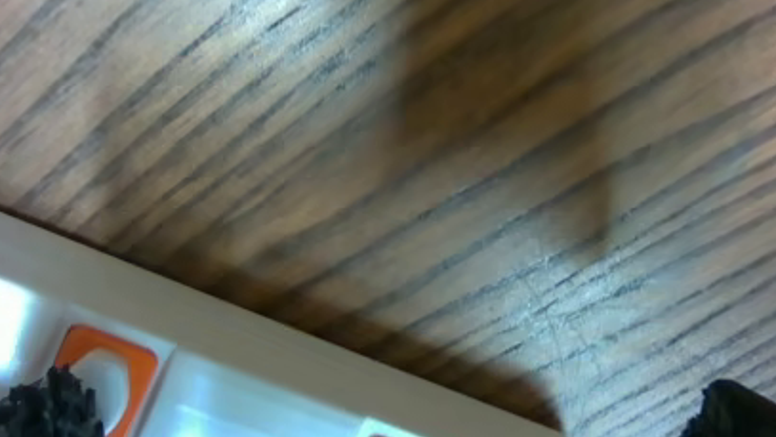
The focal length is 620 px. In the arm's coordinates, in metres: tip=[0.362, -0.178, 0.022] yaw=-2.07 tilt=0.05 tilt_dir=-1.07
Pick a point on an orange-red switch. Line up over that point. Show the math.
Orange-red switch: at (90, 348)
Spot straight below the gripper: (396, 309)
Offset right in the picture ≈ -0.050 m
Offset up in the picture ≈ 0.006 m (as if seen from straight overhead; perspective puts the point's pixel below the landing spot)
Picture right, in the arm's axes = (cos(yaw), sin(yaw)) = (cos(-2.07), sin(-2.07)) = (-0.479, -0.878)
Picture up, in the arm's axes = (-sin(yaw), cos(yaw)) = (0.878, -0.479)
Move = offset right * picture right + offset up * picture up = -0.050 * (-0.479, -0.878) + 0.006 * (0.878, -0.479) = (0.029, 0.041) m
Goal = tip + move = (0.362, -0.178) + (0.029, 0.041) = (0.391, -0.137) m
Distance to move = sqrt(0.029^2 + 0.041^2) = 0.050 m
Lined up to begin with (within 0.02 m)? 0.050 >= 0.02, so no
